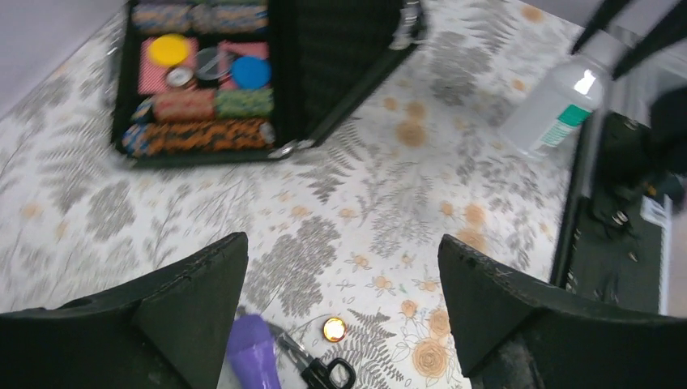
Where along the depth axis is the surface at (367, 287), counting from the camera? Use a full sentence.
Measured from the camera, the surface at (367, 287) is 40.7 cm away.

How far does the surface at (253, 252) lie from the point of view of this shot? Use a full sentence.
The estimated depth of the surface at (253, 252) from the camera is 40.6 cm.

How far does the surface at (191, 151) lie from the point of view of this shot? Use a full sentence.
The distance from the camera to the surface at (191, 151) is 41.1 cm.

